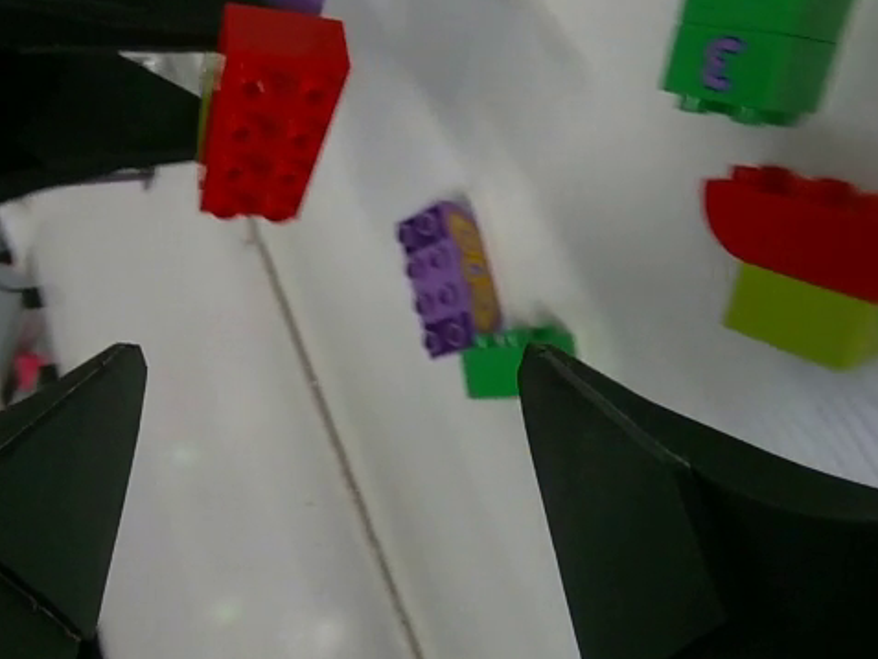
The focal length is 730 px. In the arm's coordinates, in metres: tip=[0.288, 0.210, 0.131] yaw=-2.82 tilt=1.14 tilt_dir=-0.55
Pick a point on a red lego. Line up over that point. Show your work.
Red lego: at (284, 74)
Spot straight below the gripper: (701, 299)
Gap right in the image ≈ -0.037 m
Gap up in the image ≈ 0.064 m
Image right, in the arm's axes = (cos(yaw), sin(yaw)) = (cos(-2.82), sin(-2.82)) = (-0.949, -0.316)
Image up, in the arm's axes = (-sin(yaw), cos(yaw)) = (0.316, -0.949)
Move = gap right × image right + gap up × image up = -0.037 × (-0.949, -0.316) + 0.064 × (0.316, -0.949) = (0.055, -0.049) m
New position = tip + move = (0.288, 0.210) + (0.055, -0.049) = (0.343, 0.161) m
Distance to move = √(0.055² + (-0.049)²) = 0.074 m
Already lined up (within 0.02 m)? 0.074 ≥ 0.02, so no
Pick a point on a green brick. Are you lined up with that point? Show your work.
Green brick: at (832, 330)
Spot straight below the gripper: (701, 299)
Gap right in the image ≈ 0.050 m
Gap up in the image ≈ 0.000 m
Image right, in the arm's axes = (cos(yaw), sin(yaw)) = (cos(-2.82), sin(-2.82)) = (-0.949, -0.316)
Image up, in the arm's axes = (-sin(yaw), cos(yaw)) = (0.316, -0.949)
Move = gap right × image right + gap up × image up = 0.050 × (-0.949, -0.316) + 0.000 × (0.316, -0.949) = (-0.047, -0.016) m
New position = tip + move = (0.288, 0.210) + (-0.047, -0.016) = (0.241, 0.194) m
Distance to move = √((-0.047)² + (-0.016)²) = 0.050 m
Lined up (within 0.02 m)? 0.050 ≥ 0.02, so no
